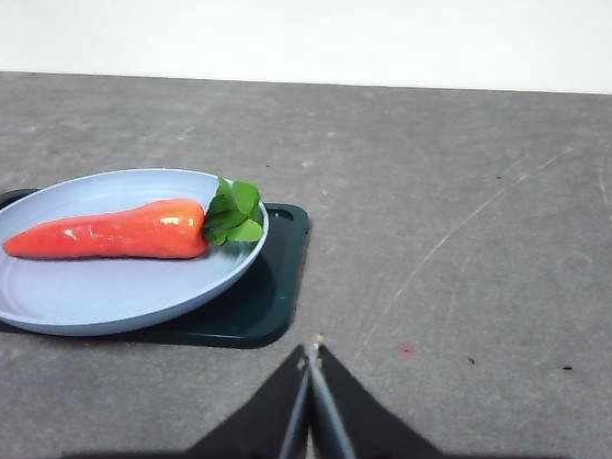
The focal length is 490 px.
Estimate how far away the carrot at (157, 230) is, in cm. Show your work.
True size ~ 15.2 cm
Edges: (43, 259), (257, 205)
Apparent size = sqrt((257 - 43)**2 + (259 - 205)**2) = 221 px
Distance from the camera = focal length * true size / apparent size = 490 * 15.2 / 221 = 33.7 cm
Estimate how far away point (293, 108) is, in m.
0.646
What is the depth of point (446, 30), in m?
0.671
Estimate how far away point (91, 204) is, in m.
0.397
